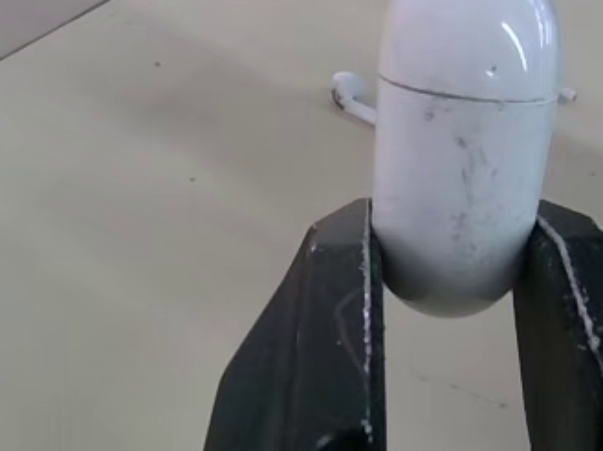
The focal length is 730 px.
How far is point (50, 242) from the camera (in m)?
0.21
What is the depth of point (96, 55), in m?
0.28
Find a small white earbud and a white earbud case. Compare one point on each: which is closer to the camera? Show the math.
Small white earbud: pixel (350, 92), depth ≈ 31.6 cm
White earbud case: pixel (464, 131), depth ≈ 7.9 cm
Compare the depths: 7.9 < 31.6
Closer to the camera: white earbud case
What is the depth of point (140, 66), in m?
0.28
